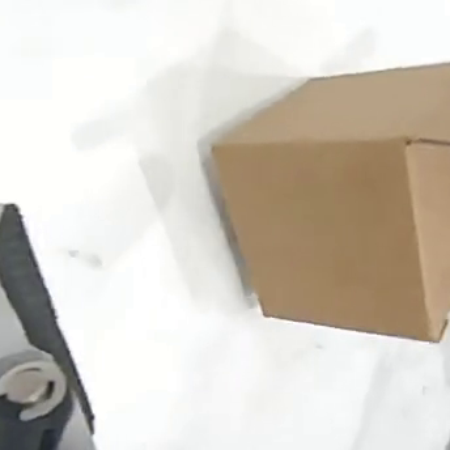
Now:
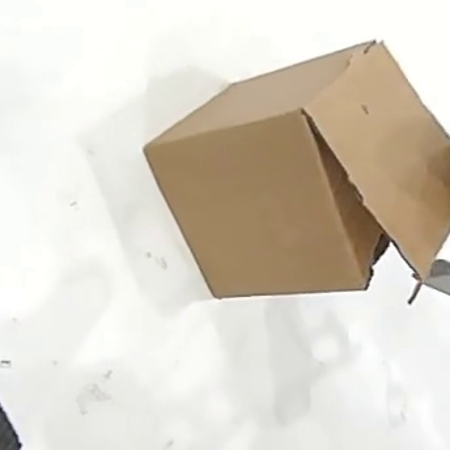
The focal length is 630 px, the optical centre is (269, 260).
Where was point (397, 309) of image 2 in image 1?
hidden
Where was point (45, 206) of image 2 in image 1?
out of view
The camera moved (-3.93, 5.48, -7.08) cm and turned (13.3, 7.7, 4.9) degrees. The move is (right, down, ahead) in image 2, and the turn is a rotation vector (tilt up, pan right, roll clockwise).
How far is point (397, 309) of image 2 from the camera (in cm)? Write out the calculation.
Same point in image 1: hidden, so can't triangulate
Estimated depth ~ 46.3 cm
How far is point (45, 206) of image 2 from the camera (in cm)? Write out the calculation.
Same point in image 1: out of view, so can't triangulate
Estimated depth ~ 22.6 cm
